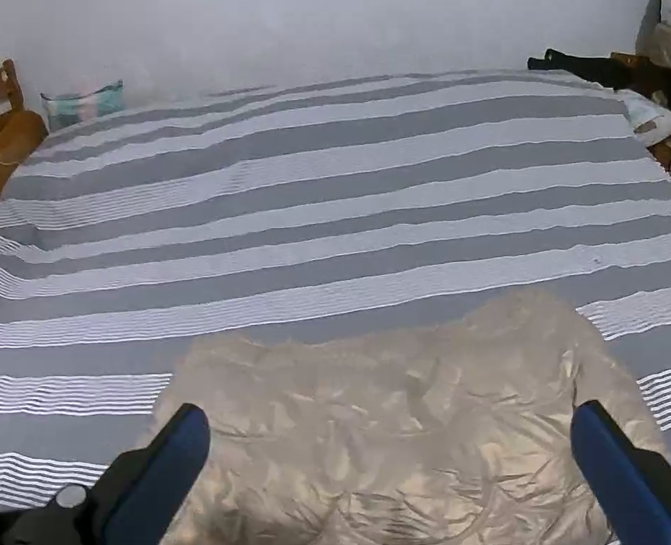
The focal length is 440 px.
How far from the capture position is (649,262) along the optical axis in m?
0.70

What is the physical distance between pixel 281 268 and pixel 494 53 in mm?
1382

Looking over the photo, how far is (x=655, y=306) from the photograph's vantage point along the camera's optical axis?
593mm

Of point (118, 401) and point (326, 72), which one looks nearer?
point (118, 401)

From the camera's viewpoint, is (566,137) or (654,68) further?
(654,68)

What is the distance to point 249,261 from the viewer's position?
883mm

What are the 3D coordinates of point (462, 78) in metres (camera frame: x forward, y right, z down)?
(1.296, 0.396, -0.629)

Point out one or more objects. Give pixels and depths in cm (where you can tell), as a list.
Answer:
- shiny beige puffer jacket [387,442]
- grey-and-white striped bed [316,206]: 104.0 cm

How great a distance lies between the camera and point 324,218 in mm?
992

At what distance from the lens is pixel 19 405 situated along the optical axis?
0.56 metres

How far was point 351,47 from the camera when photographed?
157.6cm

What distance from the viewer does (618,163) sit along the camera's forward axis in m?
1.02

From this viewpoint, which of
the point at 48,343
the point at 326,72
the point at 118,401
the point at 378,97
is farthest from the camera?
the point at 326,72

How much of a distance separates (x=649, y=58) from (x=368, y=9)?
1.29 metres

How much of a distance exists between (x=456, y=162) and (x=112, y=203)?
3.137 ft

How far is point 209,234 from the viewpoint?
1.01 metres

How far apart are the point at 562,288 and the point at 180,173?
1008 mm

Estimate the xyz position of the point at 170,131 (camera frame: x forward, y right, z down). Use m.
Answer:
(1.290, -0.530, -0.443)
